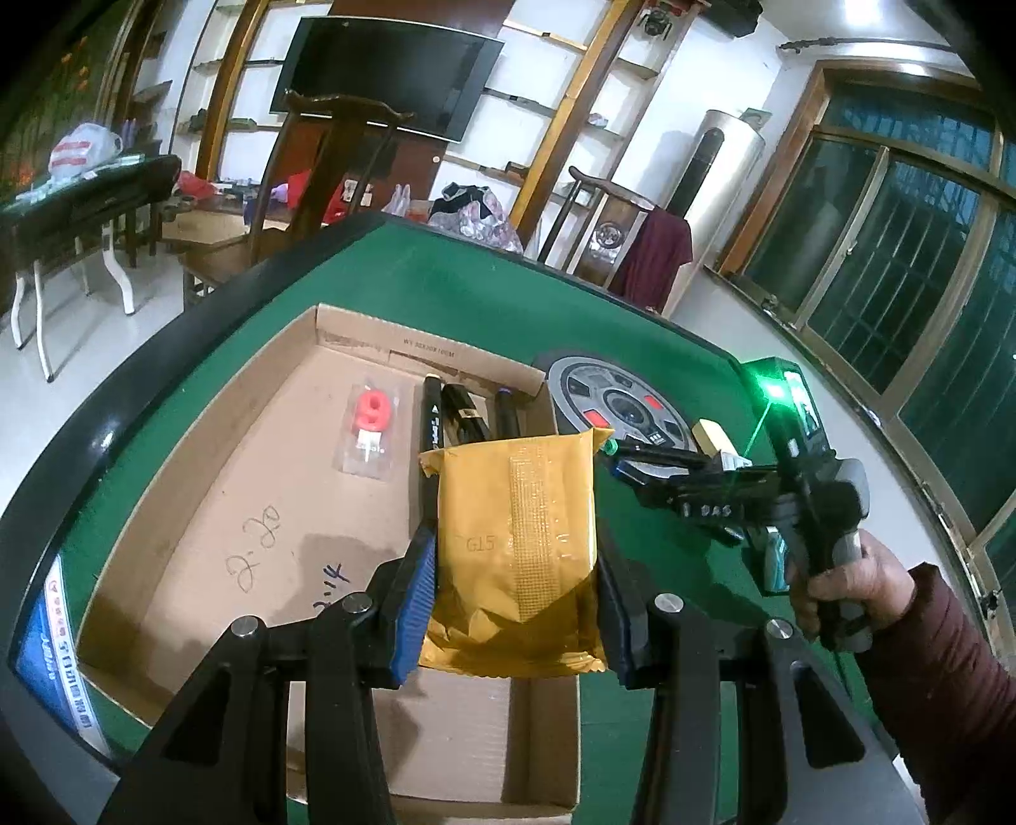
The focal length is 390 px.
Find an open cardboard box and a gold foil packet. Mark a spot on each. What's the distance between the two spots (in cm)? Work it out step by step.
Open cardboard box: pixel (254, 508), depth: about 17.3 cm
Gold foil packet: pixel (508, 508), depth: about 10.4 cm
Gap across the image: about 13.6 cm
Depth gap = 17.3 - 10.4 = 6.9 cm
Straight-line distance = sqrt(gap across the image^2 + depth gap^2) = sqrt(13.6^2 + 6.9^2) = 15.3 cm
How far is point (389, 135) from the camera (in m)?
0.80
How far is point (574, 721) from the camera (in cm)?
12.5
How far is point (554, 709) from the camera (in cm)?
13.9
